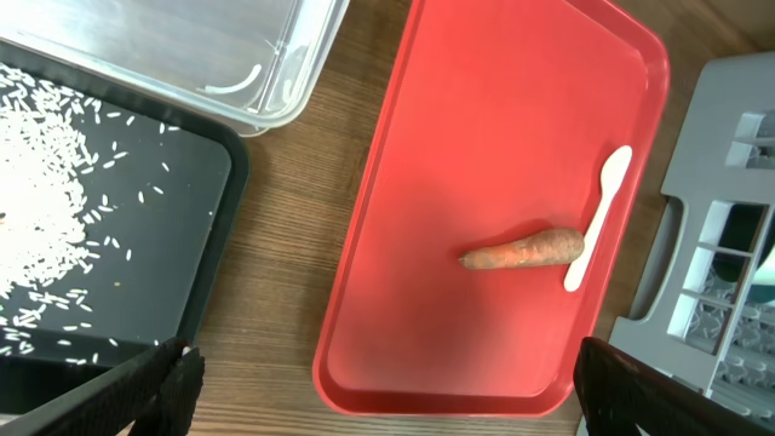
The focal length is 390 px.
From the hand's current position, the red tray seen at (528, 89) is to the right.
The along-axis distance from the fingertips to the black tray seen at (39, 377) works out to 100 millimeters.
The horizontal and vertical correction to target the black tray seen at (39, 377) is 213 millimeters to the left and 120 millimeters down.
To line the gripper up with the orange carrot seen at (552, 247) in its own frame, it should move 149 millimeters to the right and 107 millimeters down.
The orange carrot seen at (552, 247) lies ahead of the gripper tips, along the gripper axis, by 238 millimeters.
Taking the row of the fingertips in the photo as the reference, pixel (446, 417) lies below it.
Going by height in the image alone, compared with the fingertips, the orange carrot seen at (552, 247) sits higher.
